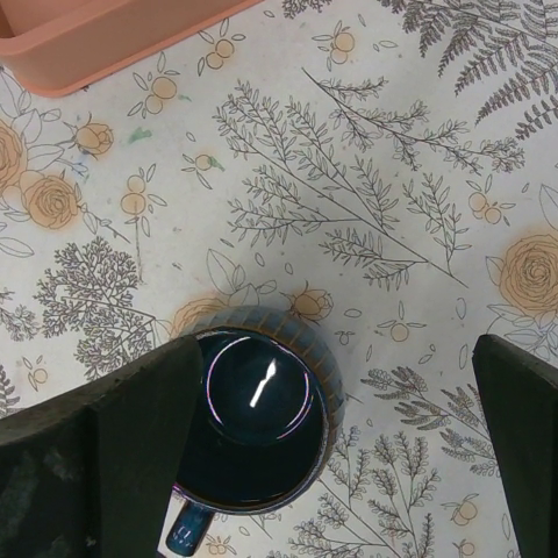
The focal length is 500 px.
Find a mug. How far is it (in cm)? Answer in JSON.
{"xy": [267, 409], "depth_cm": 25.2}
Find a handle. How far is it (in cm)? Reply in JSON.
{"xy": [192, 522], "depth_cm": 20.3}
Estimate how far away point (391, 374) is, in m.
0.26
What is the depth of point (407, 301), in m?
0.26
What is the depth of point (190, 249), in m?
0.26
